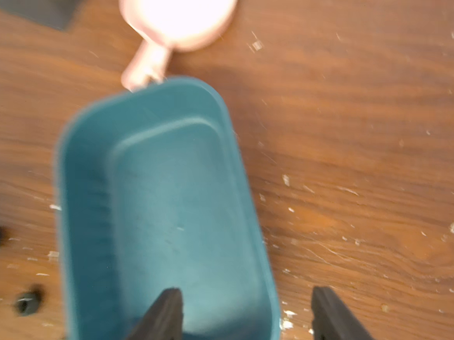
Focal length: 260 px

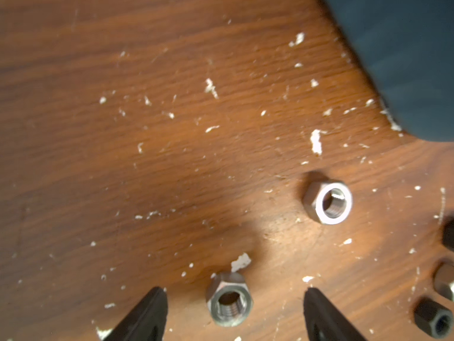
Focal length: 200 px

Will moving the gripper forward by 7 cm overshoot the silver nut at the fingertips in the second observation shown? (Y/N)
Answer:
Y
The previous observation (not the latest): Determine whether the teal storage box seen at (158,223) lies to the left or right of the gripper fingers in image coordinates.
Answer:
Left
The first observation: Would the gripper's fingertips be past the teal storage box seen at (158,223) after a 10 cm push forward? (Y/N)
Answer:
N
